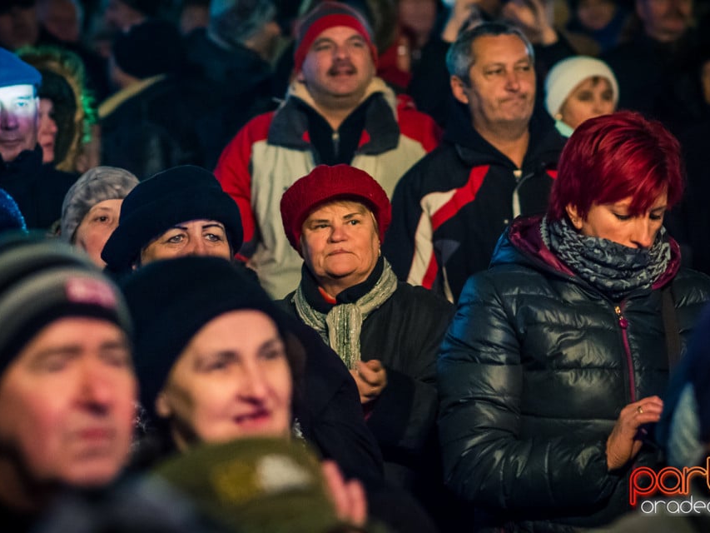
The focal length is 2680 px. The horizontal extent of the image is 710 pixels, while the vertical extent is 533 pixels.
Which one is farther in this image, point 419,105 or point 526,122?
point 419,105

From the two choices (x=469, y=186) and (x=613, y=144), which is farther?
(x=469, y=186)

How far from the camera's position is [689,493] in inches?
277

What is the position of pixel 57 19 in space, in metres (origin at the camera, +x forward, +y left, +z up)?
(20.07, 2.23, 1.85)

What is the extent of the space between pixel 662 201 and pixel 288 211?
229 centimetres

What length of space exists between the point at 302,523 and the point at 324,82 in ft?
33.1

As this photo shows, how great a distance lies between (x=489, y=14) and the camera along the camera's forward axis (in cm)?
1828

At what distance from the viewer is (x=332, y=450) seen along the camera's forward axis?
27.9 ft

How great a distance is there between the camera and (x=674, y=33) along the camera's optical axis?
18974mm

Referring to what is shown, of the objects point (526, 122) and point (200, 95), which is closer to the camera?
point (526, 122)

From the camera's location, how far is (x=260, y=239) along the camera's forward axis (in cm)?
1472

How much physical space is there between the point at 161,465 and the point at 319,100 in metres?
9.61

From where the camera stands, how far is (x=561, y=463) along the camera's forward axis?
30.0ft

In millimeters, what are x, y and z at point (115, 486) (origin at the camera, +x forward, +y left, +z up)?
(4494, 402, -369)

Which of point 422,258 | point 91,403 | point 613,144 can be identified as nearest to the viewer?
point 91,403

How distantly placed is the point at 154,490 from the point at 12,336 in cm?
125

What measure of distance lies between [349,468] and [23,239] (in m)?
2.37

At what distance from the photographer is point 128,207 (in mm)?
10903

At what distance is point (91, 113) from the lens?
16305 millimetres

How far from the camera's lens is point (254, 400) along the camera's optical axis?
6661 millimetres

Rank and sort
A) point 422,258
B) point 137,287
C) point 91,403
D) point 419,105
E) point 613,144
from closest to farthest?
1. point 91,403
2. point 137,287
3. point 613,144
4. point 422,258
5. point 419,105

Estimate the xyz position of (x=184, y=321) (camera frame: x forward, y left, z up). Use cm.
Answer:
(691, 44, -14)

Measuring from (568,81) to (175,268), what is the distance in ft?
27.7
